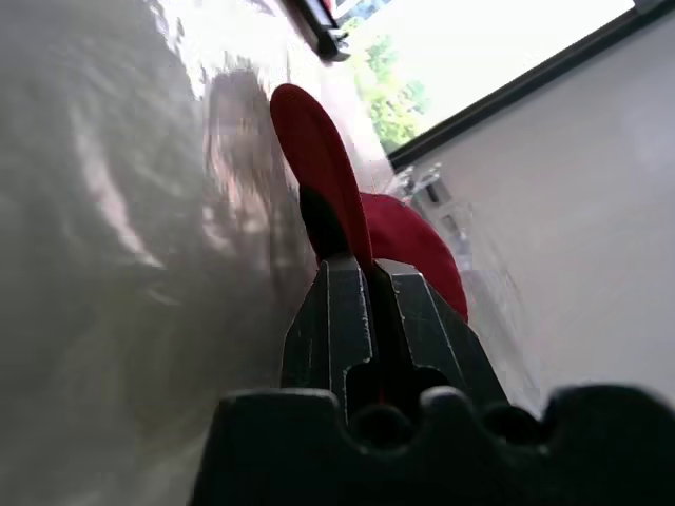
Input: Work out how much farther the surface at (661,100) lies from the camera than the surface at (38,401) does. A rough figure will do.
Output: 63 centimeters
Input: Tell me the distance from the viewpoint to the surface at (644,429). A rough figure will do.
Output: 5 centimeters
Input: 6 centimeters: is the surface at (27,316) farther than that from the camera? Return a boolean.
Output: true
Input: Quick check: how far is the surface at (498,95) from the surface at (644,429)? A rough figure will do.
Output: 85 centimeters
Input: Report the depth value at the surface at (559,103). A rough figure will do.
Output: 77 centimeters
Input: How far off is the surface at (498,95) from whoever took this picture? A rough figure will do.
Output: 79 centimeters
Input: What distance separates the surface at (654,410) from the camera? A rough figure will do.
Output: 6 centimeters
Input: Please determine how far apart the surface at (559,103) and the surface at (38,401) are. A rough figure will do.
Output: 89 centimeters
